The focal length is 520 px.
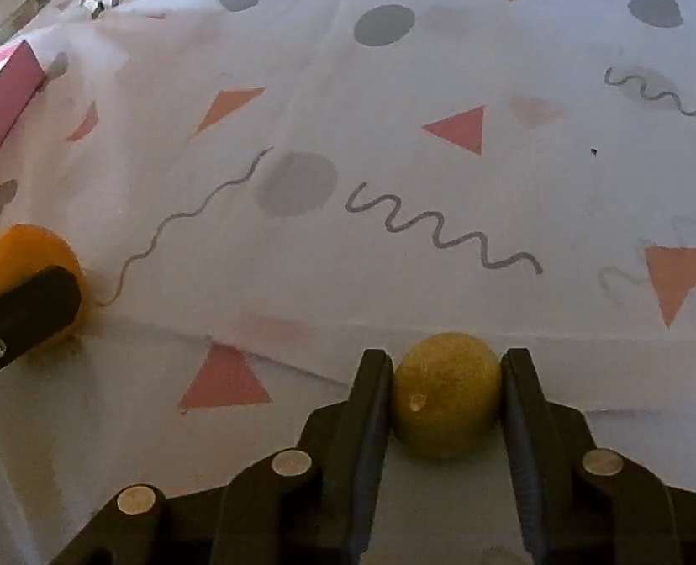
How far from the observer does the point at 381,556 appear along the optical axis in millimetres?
106

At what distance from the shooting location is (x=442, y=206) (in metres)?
0.161

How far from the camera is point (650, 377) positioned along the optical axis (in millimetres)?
114

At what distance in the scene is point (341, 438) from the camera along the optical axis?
9.2 centimetres

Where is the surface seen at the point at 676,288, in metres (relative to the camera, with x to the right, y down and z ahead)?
(0.092, 0.004, 0.126)

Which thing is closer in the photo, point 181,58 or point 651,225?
point 651,225

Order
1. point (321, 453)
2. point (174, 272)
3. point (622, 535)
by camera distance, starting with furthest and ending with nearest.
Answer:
point (174, 272) → point (321, 453) → point (622, 535)

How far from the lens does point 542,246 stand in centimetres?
14.5

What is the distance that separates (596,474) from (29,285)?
146 mm

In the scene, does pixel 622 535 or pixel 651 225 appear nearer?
pixel 622 535

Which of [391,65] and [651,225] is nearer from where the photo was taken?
[651,225]

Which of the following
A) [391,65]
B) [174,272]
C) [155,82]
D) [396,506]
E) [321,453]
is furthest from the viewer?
[155,82]

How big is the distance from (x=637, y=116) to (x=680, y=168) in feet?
0.099

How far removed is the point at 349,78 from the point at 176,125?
0.079 metres

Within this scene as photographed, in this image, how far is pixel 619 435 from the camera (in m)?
0.109

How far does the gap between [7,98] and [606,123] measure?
310 mm

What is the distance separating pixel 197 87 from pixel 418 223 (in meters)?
0.138

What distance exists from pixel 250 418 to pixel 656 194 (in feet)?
0.466

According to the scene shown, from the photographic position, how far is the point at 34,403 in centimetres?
14.4

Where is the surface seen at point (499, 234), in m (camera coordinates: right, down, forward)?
(0.045, -0.014, 0.151)

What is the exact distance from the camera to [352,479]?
82 mm

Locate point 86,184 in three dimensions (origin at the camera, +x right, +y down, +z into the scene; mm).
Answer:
(-114, -38, 200)

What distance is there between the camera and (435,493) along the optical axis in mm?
112
